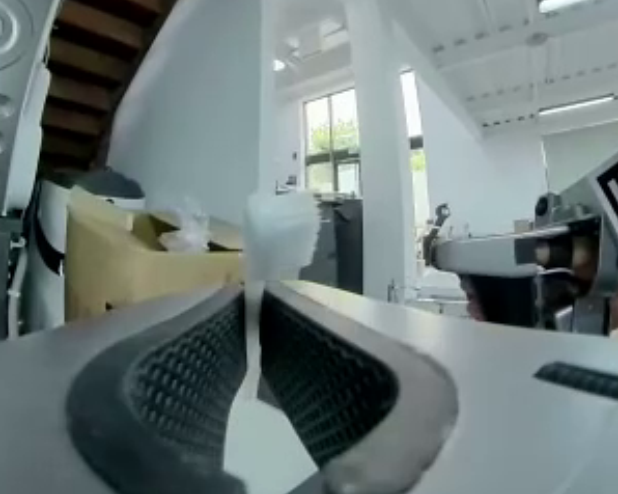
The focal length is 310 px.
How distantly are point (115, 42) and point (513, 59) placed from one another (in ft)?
13.65

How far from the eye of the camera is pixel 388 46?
169.7 centimetres

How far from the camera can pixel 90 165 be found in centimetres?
203.7

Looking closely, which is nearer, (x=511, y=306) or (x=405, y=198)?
(x=511, y=306)

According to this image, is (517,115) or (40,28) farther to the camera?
(517,115)

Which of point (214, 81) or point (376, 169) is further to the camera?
point (376, 169)

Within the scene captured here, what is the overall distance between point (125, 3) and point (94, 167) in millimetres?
1338

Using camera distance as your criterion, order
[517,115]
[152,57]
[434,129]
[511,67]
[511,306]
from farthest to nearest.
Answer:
[434,129], [517,115], [511,67], [152,57], [511,306]

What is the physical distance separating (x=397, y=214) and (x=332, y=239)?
1.214ft

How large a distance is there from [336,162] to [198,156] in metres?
3.90

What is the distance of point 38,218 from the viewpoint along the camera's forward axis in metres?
1.14

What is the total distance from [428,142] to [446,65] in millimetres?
3600

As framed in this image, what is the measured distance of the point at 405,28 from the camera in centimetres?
211.4

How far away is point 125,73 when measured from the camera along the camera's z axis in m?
1.58

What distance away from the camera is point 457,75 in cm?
352.3

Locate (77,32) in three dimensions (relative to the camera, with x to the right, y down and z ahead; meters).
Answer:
(-1.325, -1.161, 1.180)

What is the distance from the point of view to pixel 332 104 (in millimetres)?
4680

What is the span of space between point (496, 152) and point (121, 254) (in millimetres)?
6738

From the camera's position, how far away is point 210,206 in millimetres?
1318

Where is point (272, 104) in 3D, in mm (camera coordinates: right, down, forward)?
(-135, -569, 1174)

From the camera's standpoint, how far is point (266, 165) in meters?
1.17

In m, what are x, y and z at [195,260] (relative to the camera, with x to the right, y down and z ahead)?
(-0.244, 0.038, 0.678)

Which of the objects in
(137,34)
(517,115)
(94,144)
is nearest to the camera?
(137,34)
